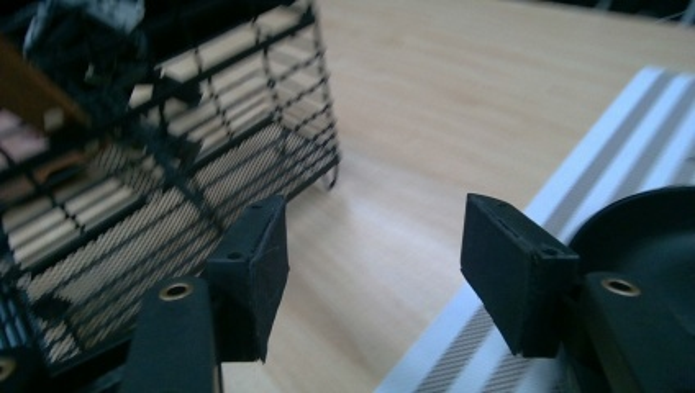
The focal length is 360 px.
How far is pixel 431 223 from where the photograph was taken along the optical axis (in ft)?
0.789

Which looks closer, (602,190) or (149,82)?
(602,190)

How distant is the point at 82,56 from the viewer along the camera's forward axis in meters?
0.264

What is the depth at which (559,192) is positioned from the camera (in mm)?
245

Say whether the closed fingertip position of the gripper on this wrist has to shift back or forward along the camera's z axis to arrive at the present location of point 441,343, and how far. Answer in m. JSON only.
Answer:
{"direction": "forward", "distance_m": 0.073}

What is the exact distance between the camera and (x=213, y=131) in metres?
0.346

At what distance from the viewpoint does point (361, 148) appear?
30.3cm

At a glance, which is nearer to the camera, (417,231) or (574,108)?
(417,231)

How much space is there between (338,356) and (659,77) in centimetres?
36.7

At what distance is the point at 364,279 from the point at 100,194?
249 millimetres

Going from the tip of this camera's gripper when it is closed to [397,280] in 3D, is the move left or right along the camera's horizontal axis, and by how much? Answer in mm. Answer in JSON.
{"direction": "right", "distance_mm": 22}

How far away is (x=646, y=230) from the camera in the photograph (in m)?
0.202

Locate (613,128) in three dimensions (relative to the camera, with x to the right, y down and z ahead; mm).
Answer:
(212, -54, 280)

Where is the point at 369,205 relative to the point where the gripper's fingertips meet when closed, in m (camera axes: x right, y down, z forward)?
(0.008, 0.000, 0.146)

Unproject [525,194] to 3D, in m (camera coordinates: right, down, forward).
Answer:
(0.124, -0.002, 0.247)

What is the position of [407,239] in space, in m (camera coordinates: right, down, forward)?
(0.039, 0.029, 0.233)

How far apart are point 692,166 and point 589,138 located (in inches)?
2.51

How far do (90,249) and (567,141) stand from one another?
14.61 inches

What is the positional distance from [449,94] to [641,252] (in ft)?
0.669

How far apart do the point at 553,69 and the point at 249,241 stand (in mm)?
378

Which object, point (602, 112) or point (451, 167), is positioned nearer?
point (451, 167)

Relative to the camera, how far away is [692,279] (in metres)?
0.188

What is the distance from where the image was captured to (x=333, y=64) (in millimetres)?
409

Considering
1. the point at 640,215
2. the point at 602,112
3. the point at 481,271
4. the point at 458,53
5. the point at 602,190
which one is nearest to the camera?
the point at 481,271

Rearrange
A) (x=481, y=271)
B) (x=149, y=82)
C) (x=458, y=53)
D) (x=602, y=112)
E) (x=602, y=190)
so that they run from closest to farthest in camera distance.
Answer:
(x=481, y=271)
(x=602, y=190)
(x=602, y=112)
(x=149, y=82)
(x=458, y=53)

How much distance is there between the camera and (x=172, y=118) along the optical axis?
0.381m

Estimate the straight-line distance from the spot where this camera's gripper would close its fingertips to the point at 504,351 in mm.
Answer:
121
